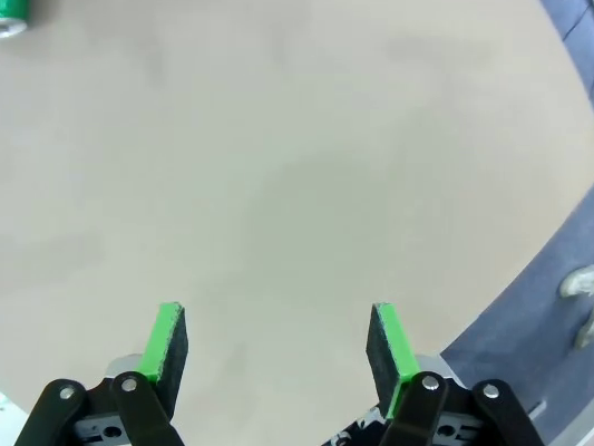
Prompt: Identify whichever of the spot at 119,197 and the spot at 505,325 lies farther from the camera. Use a full sentence.
Response: Between the spot at 119,197 and the spot at 505,325, the object deeper in the scene is the spot at 505,325.

Prompt: What's the depth of the spot at 419,186 in this frame? Use a full sentence.
Response: Judging by eye, the spot at 419,186 is 29.5 centimeters from the camera.

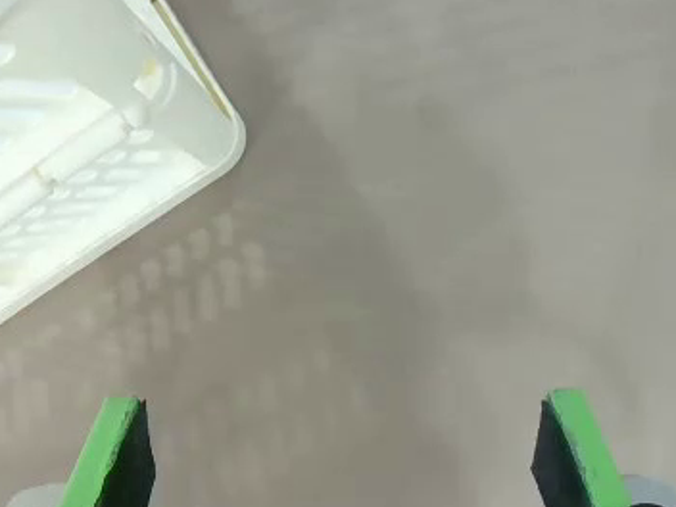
Prompt: Identify whichever of the spot at 102,118 and the spot at 431,269 lies farther from the camera. Use a full sentence.
Response: Between the spot at 102,118 and the spot at 431,269, the object deeper in the scene is the spot at 431,269.

Prompt: What's the depth of the spot at 112,369 in this frame? Use a full sentence.
Response: Judging by eye, the spot at 112,369 is 26.3 centimeters from the camera.

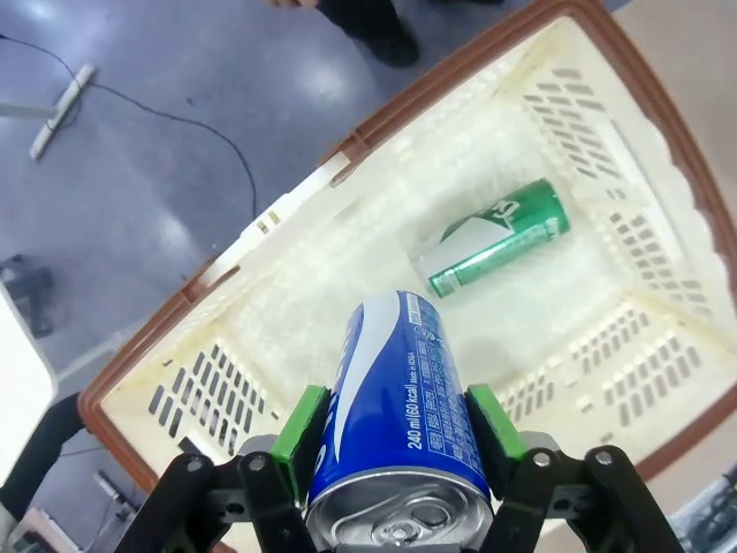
Prompt: Identify whichever of the spot at 593,164 and the spot at 137,78 lies farther from the camera. Use a full sentence.
Response: Between the spot at 593,164 and the spot at 137,78, the object deeper in the scene is the spot at 137,78.

Prompt: What's the depth of the spot at 613,286 in this frame? Use a full sentence.
Response: Judging by eye, the spot at 613,286 is 36.2 centimeters from the camera.

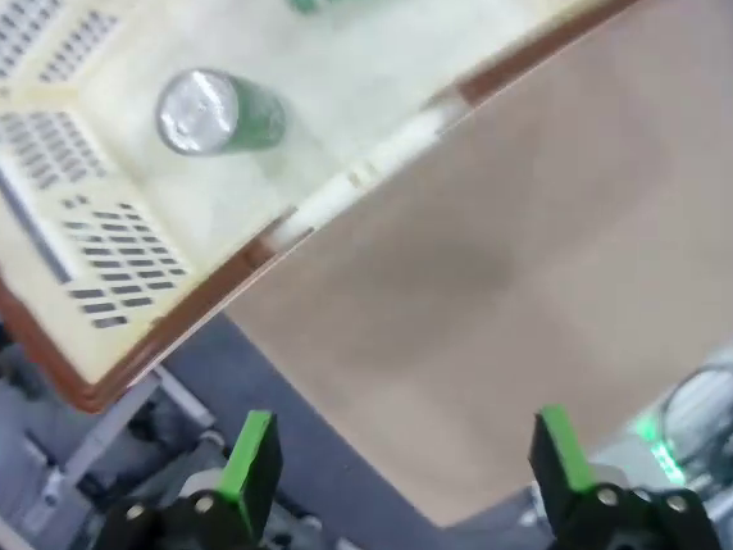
Prompt: Identify whichever of the spot at 146,366 and the spot at 149,8 lies farther from the camera. Use a full sentence.
Response: Between the spot at 146,366 and the spot at 149,8, the object deeper in the scene is the spot at 149,8.

Prompt: What's the depth of the spot at 260,201 in this frame? Use a full sentence.
Response: Judging by eye, the spot at 260,201 is 37.6 centimeters from the camera.

